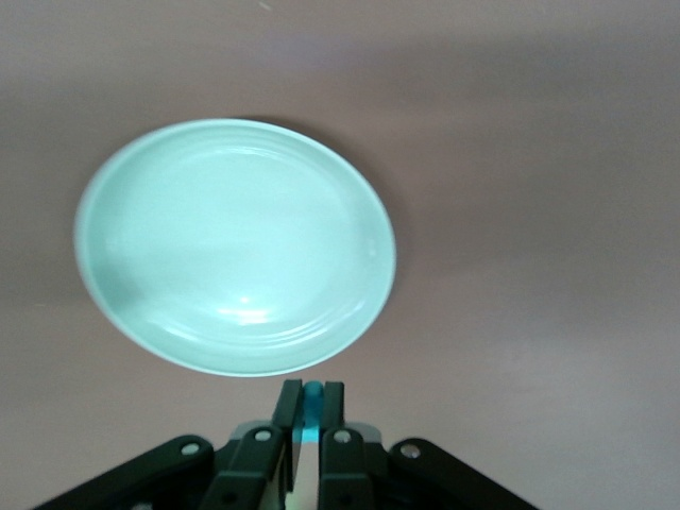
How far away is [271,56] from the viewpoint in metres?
0.222

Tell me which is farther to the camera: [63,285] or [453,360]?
[453,360]

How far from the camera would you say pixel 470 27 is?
0.725 feet

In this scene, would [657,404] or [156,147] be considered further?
[657,404]

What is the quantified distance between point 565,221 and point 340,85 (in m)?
0.187

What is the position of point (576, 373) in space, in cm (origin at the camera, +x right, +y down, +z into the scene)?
(22.3, 11.1, 38.8)

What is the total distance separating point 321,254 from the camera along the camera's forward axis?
11.51 inches

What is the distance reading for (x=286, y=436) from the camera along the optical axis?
0.125m

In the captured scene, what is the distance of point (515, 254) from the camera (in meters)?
0.307

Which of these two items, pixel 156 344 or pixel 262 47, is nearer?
pixel 262 47

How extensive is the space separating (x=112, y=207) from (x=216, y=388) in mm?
191

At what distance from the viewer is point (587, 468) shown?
489 mm

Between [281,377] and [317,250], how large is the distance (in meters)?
0.139

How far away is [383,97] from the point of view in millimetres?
238

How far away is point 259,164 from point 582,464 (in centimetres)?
50.9

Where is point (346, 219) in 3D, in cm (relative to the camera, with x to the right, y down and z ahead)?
(0.3, -2.5, 27.7)

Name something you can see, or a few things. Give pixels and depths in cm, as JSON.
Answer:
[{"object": "green plate", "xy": [234, 244], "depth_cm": 28.3}, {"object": "teal letter", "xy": [309, 402], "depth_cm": 15.0}]

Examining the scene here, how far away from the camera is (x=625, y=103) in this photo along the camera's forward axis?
0.250 m
